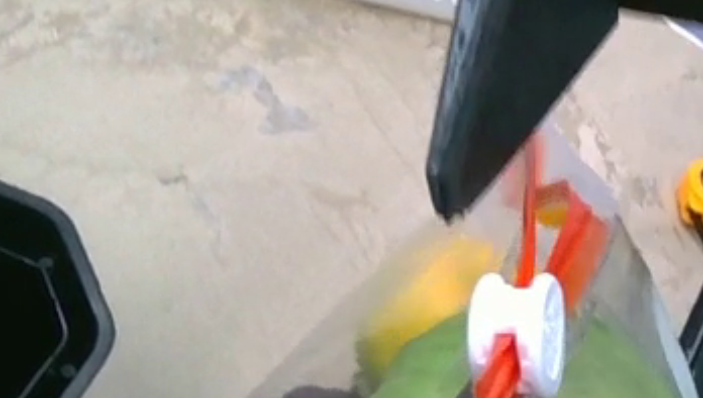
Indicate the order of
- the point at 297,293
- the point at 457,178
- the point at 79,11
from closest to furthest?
the point at 457,178
the point at 297,293
the point at 79,11

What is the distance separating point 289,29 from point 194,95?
9.0 cm

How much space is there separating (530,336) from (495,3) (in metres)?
0.061

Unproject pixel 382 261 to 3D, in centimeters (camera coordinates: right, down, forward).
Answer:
(1.7, 3.2, 44.5)

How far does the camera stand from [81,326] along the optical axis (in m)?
0.264

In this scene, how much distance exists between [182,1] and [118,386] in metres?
0.260

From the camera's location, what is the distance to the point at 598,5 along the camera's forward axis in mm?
175

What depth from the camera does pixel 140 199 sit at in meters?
0.438

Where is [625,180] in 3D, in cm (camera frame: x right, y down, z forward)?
(17.6, -1.3, 54.2)

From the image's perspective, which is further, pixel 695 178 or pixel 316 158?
pixel 695 178

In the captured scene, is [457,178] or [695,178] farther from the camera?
[695,178]

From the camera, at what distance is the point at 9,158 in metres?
0.436

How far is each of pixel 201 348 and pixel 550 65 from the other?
262mm

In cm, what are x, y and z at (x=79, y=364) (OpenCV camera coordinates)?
(-7.2, 4.6, 25.9)

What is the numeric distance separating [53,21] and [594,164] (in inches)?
12.46

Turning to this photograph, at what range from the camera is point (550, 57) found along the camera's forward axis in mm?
162

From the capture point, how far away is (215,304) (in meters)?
0.406

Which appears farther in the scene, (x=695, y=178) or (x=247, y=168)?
(x=695, y=178)

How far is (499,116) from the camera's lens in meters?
0.153

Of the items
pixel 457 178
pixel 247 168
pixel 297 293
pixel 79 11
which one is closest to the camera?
pixel 457 178

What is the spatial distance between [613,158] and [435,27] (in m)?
0.151

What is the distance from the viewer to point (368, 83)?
54.0cm

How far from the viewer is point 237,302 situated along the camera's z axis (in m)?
0.409
